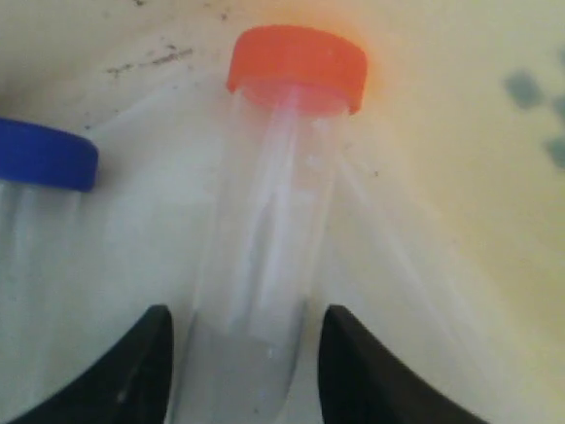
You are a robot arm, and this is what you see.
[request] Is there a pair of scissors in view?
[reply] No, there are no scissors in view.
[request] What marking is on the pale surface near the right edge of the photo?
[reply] Greyish diamond-like checks
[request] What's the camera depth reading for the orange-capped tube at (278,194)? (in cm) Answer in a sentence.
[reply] From the viewpoint of this photo, the orange-capped tube at (278,194) is 12.8 cm away.
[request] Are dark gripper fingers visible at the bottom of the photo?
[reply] Yes, two dark fingers.
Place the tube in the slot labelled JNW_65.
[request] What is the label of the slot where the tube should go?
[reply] The tube should go in the slot labelled JNW_65.
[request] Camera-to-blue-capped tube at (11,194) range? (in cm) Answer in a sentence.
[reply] From the lens, the blue-capped tube at (11,194) is about 12.8 cm away.
